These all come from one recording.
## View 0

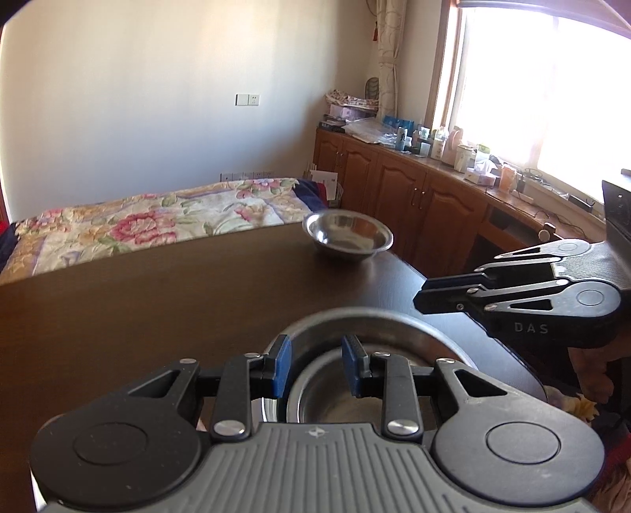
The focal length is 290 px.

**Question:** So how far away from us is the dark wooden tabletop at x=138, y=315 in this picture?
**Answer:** 281 mm

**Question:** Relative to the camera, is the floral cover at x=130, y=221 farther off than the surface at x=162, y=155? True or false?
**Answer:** false

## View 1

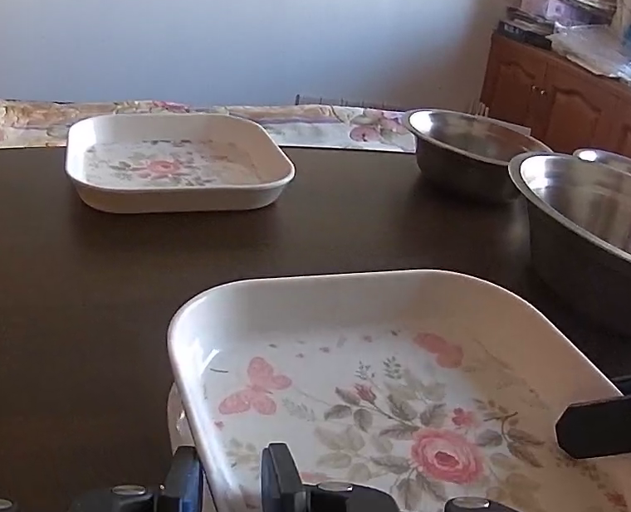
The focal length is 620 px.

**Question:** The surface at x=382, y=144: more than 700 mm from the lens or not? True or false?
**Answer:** true

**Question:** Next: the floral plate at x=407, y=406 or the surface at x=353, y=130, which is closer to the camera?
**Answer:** the floral plate at x=407, y=406

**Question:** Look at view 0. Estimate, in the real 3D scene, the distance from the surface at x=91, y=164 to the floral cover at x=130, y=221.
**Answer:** 1039 mm

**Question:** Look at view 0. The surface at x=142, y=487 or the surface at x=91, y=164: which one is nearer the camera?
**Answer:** the surface at x=142, y=487

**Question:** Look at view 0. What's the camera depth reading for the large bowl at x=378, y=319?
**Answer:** 216 mm

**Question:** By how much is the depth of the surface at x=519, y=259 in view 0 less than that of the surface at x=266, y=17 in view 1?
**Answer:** 1895 mm

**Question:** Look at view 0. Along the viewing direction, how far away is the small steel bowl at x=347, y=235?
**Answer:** 471 mm

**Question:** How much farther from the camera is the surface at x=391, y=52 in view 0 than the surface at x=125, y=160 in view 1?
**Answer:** 1187 mm

